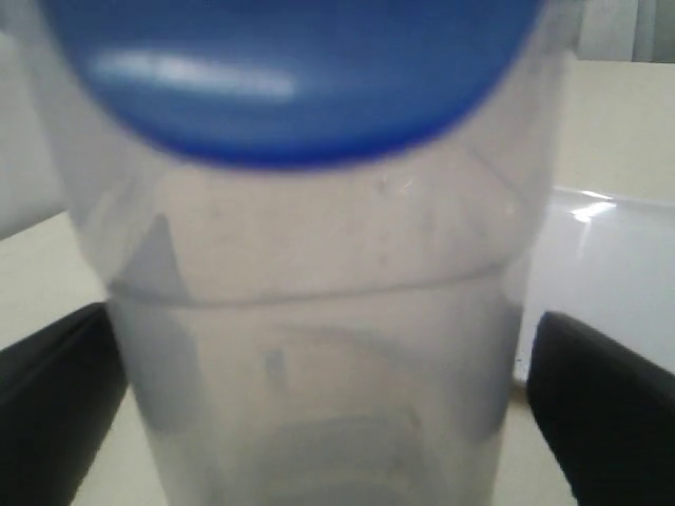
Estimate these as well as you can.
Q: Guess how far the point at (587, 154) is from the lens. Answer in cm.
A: 44.3 cm
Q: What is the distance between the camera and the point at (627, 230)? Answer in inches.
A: 12.7 in
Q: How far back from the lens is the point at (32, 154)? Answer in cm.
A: 39.4 cm
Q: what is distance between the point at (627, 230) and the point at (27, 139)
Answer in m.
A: 0.418 m
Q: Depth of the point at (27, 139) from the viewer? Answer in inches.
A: 15.3 in
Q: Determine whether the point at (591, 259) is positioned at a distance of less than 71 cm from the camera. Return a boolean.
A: True
